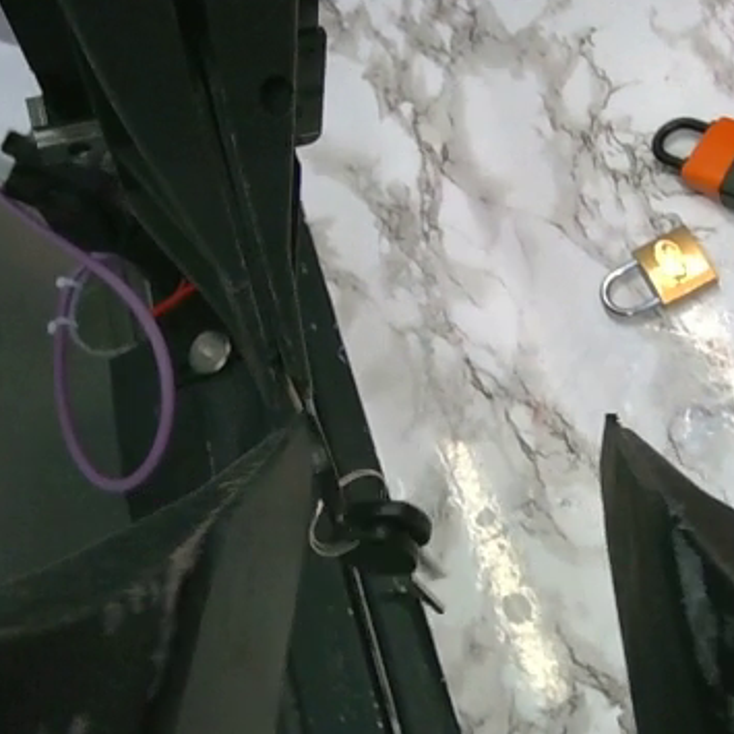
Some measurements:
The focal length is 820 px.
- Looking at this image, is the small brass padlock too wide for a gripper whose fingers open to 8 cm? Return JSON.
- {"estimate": false}
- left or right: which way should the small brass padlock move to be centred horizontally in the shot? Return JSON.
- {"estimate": "left"}
